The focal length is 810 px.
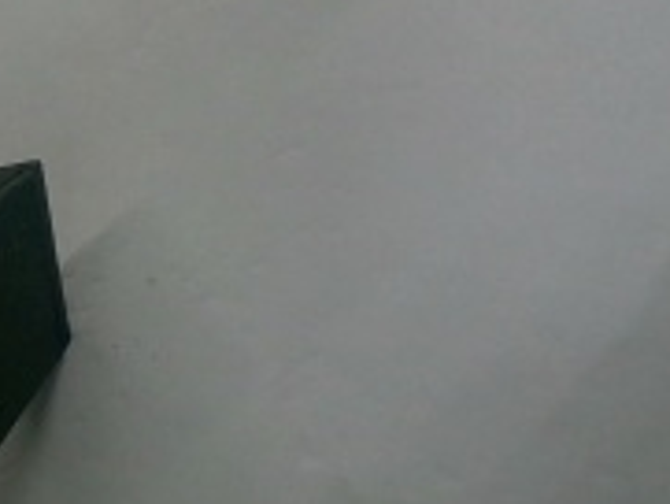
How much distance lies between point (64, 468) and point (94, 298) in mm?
20

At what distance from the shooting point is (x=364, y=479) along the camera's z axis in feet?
0.299

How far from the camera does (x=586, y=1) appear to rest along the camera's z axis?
115 millimetres

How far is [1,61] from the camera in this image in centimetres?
11.4

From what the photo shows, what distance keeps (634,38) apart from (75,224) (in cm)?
8.1

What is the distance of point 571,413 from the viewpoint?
0.093m

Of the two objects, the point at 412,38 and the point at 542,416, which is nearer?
the point at 542,416

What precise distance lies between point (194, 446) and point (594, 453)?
0.046 m

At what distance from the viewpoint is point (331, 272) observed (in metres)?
0.101

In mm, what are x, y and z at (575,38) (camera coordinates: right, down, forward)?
(35, -31, 113)

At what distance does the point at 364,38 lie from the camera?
0.373 feet

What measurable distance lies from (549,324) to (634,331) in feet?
0.034

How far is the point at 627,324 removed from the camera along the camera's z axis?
0.097 metres

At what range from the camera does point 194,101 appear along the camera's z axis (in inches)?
4.36

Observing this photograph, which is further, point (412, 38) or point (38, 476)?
point (412, 38)

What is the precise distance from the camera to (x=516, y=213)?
0.337 feet

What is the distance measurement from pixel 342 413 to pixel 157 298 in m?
0.027

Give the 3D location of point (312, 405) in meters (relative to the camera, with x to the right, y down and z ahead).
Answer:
(-0.002, 0.018, 0.095)

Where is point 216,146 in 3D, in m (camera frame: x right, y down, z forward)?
(-0.016, -0.014, 0.108)

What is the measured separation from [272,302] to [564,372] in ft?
0.119
